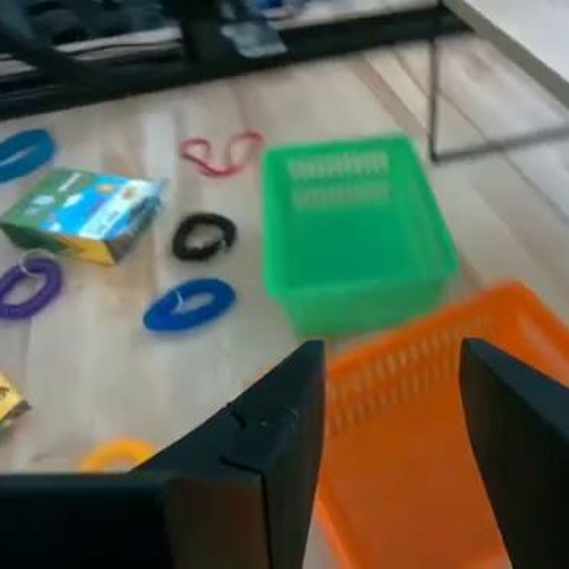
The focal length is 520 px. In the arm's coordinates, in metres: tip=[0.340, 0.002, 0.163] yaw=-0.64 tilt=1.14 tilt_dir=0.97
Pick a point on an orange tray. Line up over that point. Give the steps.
Orange tray: at (405, 514)
Spot straight below the gripper: below the image
Error right in the image ≈ -0.002 m
Error up in the image ≈ 0.035 m
Image right, in the arm's axes = (cos(yaw), sin(yaw)) = (cos(-0.64), sin(-0.64)) = (0.802, -0.597)
Image up, in the arm's axes = (-sin(yaw), cos(yaw)) = (0.597, 0.802)
Move = error right * image right + error up * image up = -0.002 * (0.802, -0.597) + 0.035 * (0.597, 0.802) = (0.019, 0.029) m
Goal = tip + move = (0.340, 0.002) + (0.019, 0.029) = (0.359, 0.031) m
Length of the move = sqrt(0.019^2 + 0.029^2) = 0.035 m
Lined up already (within 0.02 m)? 0.035 >= 0.02, so no
